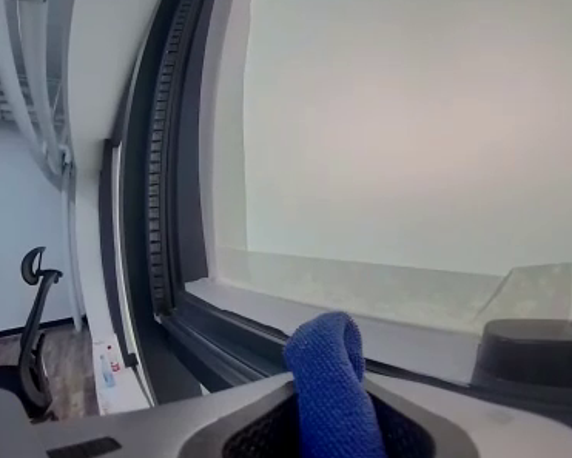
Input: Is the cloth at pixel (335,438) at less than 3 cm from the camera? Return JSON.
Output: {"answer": false}
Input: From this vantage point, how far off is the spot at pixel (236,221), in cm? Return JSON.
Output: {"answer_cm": 28.7}
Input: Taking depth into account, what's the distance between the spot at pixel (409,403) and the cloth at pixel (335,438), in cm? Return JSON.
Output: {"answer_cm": 2.8}
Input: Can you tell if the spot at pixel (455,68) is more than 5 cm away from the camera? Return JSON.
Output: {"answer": true}
